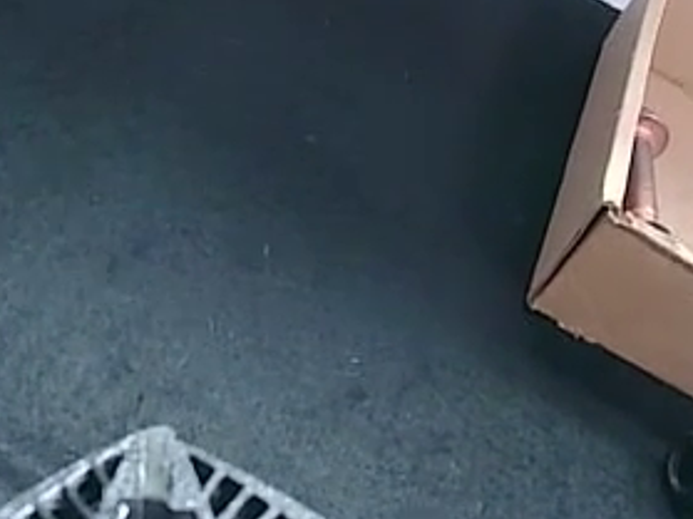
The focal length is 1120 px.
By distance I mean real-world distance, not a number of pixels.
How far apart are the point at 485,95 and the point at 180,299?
7.83 inches

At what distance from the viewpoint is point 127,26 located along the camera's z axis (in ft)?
1.381

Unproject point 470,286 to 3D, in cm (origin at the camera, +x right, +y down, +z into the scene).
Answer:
(4.2, 0.9, 37.8)

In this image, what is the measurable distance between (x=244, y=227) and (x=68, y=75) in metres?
0.087

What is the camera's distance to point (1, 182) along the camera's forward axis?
33.6cm

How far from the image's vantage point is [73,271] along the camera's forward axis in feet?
1.046

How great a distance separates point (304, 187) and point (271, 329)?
0.071 m

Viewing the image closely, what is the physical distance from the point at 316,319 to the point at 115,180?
0.079 meters

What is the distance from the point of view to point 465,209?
407 mm

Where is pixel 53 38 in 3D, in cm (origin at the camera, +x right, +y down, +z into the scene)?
(-10.5, -7.9, 40.0)

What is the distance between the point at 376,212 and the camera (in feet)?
1.272

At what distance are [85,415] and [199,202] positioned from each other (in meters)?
0.099

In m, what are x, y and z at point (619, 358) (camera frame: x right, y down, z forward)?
(0.091, 0.033, 0.379)

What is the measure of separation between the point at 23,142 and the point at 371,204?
0.389 ft

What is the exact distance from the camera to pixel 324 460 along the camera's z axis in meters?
0.302

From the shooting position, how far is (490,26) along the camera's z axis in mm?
525

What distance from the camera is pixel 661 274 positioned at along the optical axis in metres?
0.367

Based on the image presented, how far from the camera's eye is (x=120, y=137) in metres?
0.372
